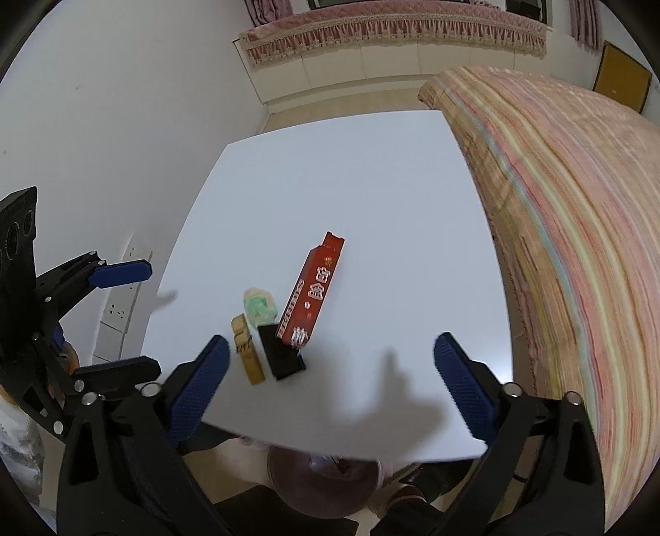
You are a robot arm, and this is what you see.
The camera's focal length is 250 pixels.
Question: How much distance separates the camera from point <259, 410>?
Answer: 0.163 m

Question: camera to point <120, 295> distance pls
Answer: 0.484 m

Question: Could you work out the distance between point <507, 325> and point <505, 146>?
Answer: 0.415 m

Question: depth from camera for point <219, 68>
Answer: 0.896 m

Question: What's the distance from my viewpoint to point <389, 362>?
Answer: 0.160 m

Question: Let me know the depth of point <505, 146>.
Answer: 0.367 m

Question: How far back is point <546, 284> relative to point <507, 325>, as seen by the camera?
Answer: 0.111 m

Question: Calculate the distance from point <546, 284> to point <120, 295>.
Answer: 0.869 m

